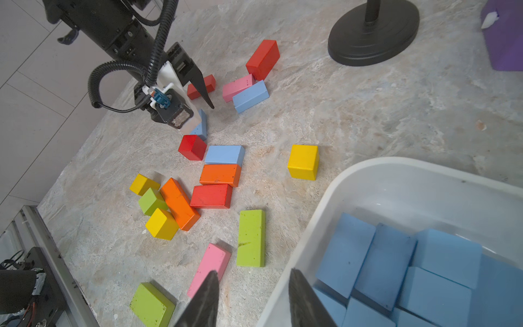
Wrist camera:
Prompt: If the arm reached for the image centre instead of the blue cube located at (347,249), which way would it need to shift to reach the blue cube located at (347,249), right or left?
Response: Right.

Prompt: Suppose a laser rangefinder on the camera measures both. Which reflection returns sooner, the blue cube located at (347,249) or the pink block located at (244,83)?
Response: The blue cube.

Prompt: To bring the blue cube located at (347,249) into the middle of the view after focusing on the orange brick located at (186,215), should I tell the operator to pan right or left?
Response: Right.

